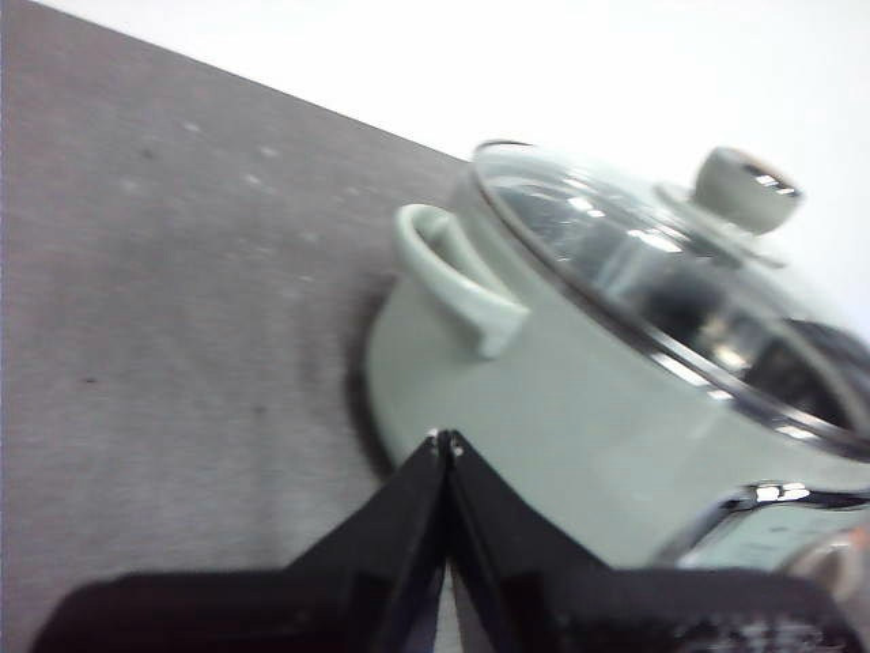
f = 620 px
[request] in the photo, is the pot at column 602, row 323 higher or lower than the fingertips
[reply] higher
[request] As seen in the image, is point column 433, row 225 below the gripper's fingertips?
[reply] no
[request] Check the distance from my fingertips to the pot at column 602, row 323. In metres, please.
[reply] 0.098
